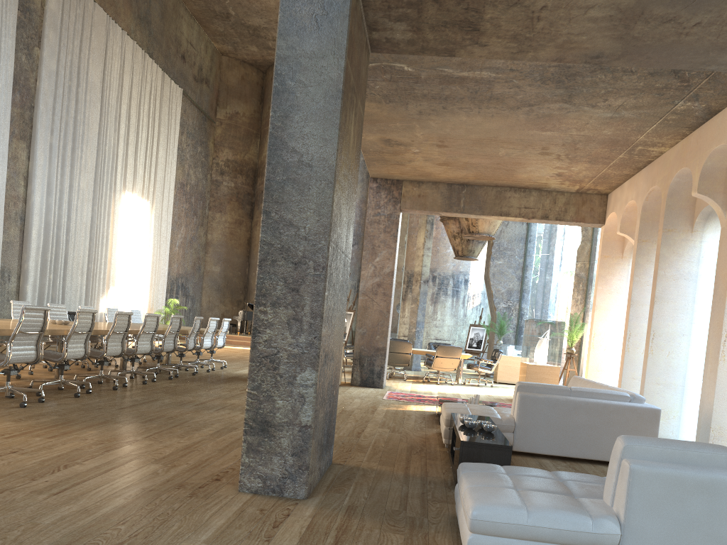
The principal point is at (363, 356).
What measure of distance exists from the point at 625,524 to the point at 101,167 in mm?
17293

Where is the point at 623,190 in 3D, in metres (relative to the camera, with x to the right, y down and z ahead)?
(4.25, -2.71, 10.18)

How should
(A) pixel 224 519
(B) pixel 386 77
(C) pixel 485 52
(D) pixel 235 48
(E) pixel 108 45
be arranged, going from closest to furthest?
1. (A) pixel 224 519
2. (C) pixel 485 52
3. (B) pixel 386 77
4. (E) pixel 108 45
5. (D) pixel 235 48

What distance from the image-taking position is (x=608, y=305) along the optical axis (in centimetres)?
1120

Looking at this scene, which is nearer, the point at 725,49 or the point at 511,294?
the point at 725,49

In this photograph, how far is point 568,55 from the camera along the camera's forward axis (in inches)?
182

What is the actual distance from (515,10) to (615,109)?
3.64 meters

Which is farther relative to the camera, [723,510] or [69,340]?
[69,340]

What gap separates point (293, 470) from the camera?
3.94 metres

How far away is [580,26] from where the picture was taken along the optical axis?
418 cm

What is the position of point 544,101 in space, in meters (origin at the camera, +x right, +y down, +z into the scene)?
(2.05, -2.89, 7.06)

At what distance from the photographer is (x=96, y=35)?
16033 mm

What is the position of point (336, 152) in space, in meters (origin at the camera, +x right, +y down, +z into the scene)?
(-0.16, -1.26, 3.83)

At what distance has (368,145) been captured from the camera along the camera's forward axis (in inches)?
372

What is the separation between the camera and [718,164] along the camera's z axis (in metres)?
7.18

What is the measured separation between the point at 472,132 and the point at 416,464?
5.10m

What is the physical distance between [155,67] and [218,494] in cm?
1920

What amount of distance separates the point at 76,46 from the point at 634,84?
45.8 feet

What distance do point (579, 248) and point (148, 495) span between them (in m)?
13.9

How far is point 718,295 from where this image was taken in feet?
21.4

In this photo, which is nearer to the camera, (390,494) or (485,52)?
(390,494)

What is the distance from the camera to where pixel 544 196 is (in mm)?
11170

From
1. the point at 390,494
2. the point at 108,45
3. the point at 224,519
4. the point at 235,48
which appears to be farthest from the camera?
the point at 235,48
